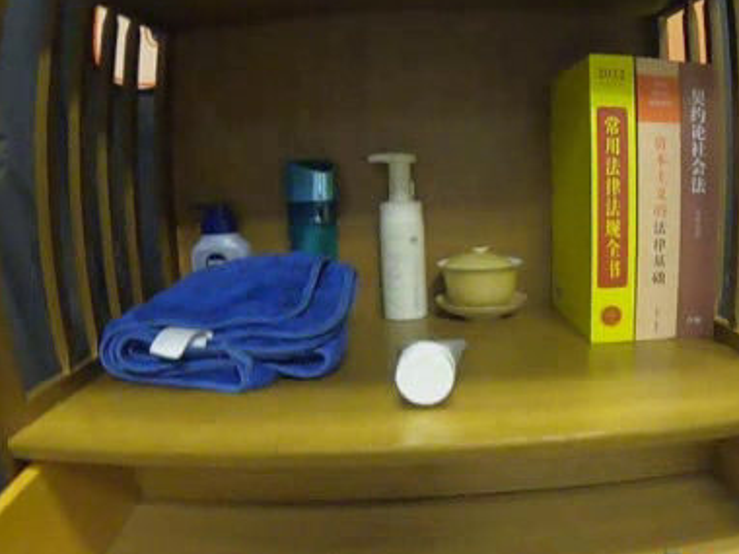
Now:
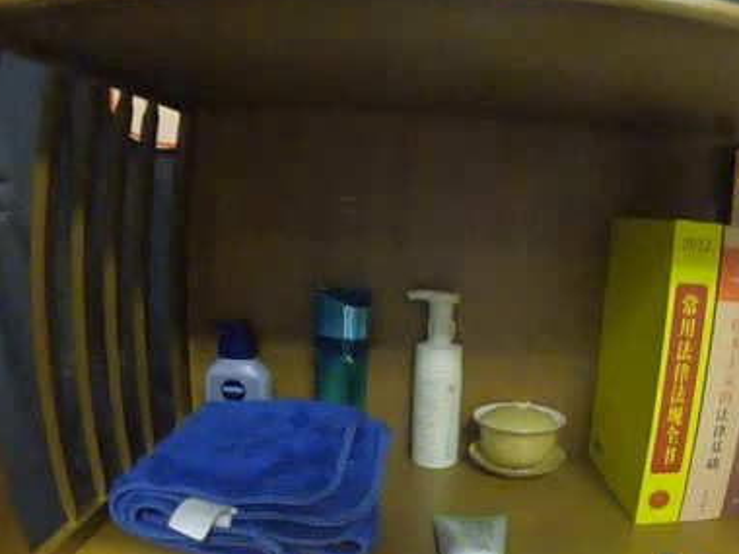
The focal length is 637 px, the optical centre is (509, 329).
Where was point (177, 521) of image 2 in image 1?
[158, 346]
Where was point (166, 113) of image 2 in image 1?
[147, 32]
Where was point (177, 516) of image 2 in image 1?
[158, 341]
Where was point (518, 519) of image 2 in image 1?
[477, 344]
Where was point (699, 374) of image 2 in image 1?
[630, 188]
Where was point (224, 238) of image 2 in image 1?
[204, 134]
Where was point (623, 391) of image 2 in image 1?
[570, 224]
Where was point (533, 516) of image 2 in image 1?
[493, 343]
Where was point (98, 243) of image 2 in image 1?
[92, 128]
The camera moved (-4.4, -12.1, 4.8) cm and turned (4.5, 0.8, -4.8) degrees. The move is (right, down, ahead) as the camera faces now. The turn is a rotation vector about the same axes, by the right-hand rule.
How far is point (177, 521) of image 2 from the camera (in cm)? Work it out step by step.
Same point in image 1: (158, 346)
Lens distortion: too large to triangulate
Estimated depth ≈ 35.4 cm
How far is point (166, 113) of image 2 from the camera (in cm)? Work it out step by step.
Same point in image 1: (147, 32)
Lens distortion: too large to triangulate
Estimated depth ≈ 50.3 cm
